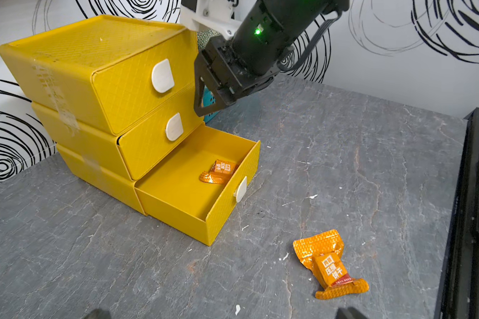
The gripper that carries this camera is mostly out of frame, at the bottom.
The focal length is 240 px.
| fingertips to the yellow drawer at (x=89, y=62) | 0.153 m left, 0.079 m up and 0.243 m forward. |
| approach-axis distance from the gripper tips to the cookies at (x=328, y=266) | 0.169 m. |
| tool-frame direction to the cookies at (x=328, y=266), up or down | Down. |
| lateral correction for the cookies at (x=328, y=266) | Right. |
